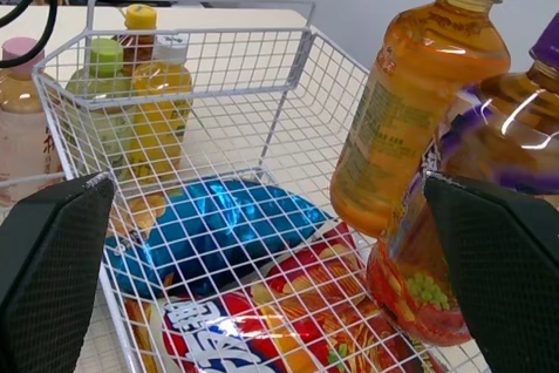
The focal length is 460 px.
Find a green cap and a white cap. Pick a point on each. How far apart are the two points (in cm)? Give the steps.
Green cap: pixel (106, 48), depth ≈ 36.0 cm
White cap: pixel (170, 47), depth ≈ 39.1 cm
Offset across the image ≈ 4.7 cm
Depth offset = 39.1 - 36.0 = 3.1 cm
Straight-line distance = √(offset across the image² + depth offset²) = √(4.7² + 3.1²) = 5.6 cm
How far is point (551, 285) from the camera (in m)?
0.063
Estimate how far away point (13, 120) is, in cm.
34.3
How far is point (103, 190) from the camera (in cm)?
9.3
